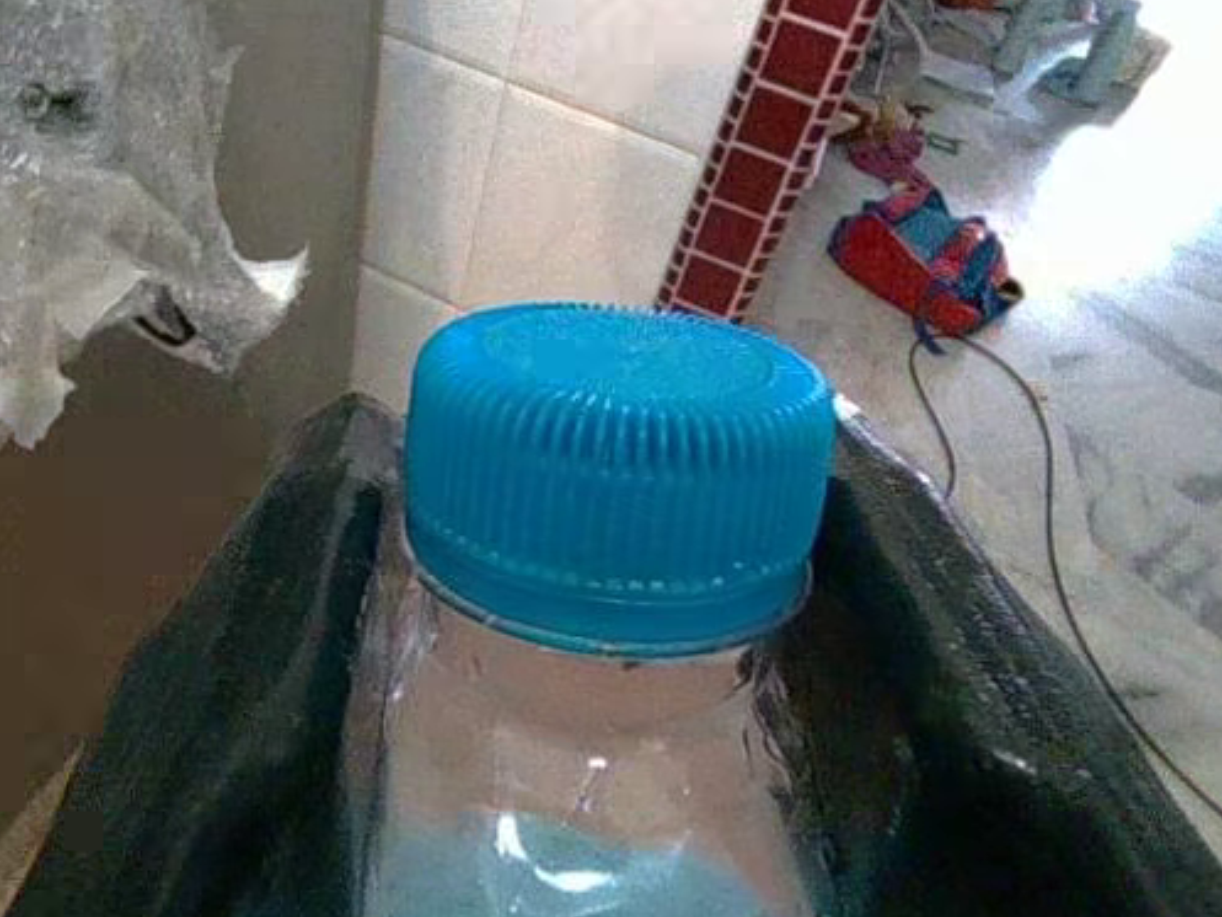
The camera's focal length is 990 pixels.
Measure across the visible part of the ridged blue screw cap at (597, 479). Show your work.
Physical size ≈ 2.9 cm
Endpoints: (404, 458), (822, 505)
Apparent size = √((822 - 404)² + (505 - 458)²) = 421 px
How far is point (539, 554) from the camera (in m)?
0.063
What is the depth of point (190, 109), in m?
0.480
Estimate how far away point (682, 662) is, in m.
0.067
